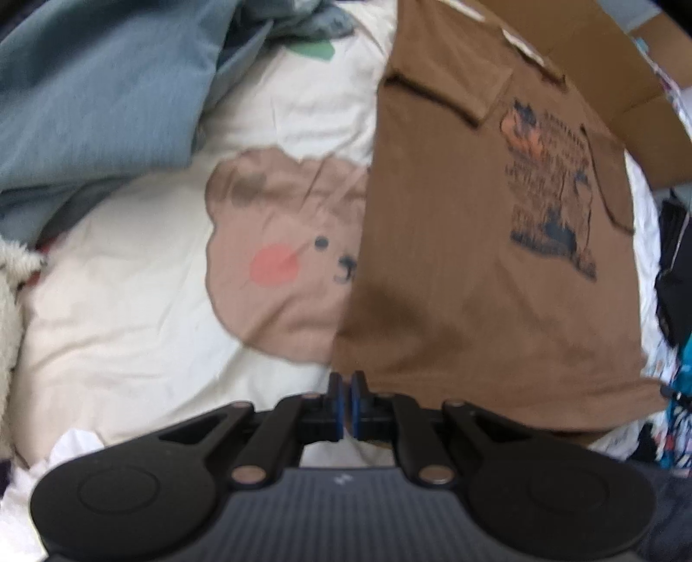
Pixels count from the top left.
sensor-to-pixel (170,369) distance (mm) = 225
further back: pixel (161,121) or pixel (288,230) = pixel (288,230)
less depth (pixel (191,449) vs pixel (318,50)) = pixel (191,449)
